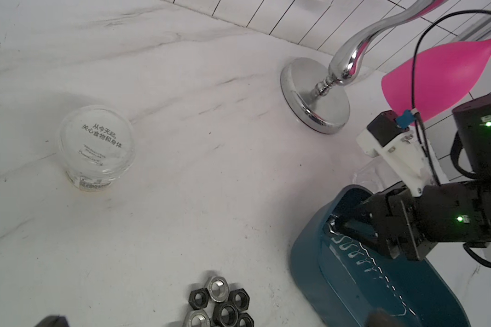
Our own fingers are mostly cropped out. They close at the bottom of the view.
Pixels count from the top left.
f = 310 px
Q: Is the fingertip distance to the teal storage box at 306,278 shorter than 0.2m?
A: Nope.
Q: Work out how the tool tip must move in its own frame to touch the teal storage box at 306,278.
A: 0.115m to the right; 0.199m down; 0.196m forward.
